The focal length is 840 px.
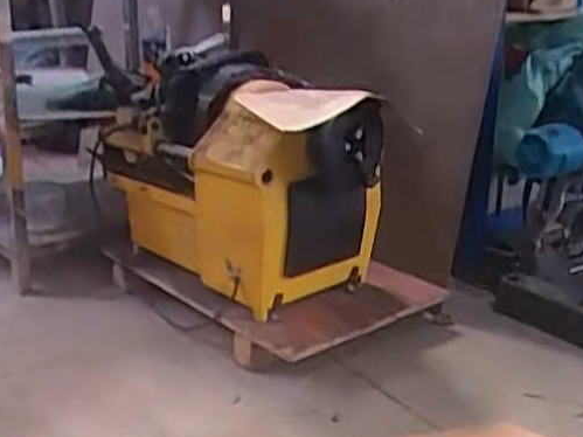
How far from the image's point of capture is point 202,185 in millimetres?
1553

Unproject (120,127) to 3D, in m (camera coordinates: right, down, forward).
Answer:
(-0.341, -0.181, 1.704)

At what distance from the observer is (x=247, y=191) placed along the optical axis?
145.3cm

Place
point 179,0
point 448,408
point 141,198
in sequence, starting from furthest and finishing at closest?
1. point 179,0
2. point 141,198
3. point 448,408

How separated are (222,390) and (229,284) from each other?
0.194 metres

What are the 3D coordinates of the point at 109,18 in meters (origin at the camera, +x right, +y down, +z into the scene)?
(-0.515, -0.567, 2.405)

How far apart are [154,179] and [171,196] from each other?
0.050 meters

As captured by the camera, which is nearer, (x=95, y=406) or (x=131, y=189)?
(x=95, y=406)

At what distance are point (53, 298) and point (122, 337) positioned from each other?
23.2cm

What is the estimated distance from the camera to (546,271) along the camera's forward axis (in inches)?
71.19

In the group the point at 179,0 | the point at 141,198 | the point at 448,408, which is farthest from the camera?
the point at 179,0

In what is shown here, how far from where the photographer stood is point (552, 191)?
1732mm

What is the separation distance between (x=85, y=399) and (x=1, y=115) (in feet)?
2.205

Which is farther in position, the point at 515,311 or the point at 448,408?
the point at 515,311

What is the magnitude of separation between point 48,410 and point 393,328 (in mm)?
660

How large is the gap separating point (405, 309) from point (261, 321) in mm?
298

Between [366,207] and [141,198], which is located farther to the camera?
[141,198]

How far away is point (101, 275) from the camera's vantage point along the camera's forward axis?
6.109ft

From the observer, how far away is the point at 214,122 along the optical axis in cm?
157.2

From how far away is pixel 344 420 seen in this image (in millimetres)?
1395

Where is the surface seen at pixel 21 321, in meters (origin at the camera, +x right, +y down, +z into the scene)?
(-0.533, 0.204, 1.691)

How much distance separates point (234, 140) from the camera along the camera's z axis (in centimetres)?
150.4

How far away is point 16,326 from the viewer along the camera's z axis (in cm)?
166.7
